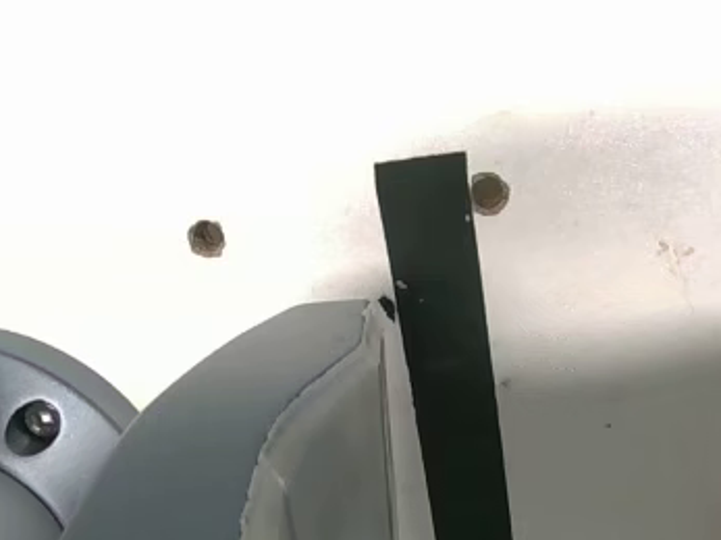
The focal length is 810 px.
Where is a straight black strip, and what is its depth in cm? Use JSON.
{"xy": [426, 190], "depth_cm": 17.7}
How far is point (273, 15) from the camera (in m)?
0.17
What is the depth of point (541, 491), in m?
0.21
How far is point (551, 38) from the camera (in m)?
0.16
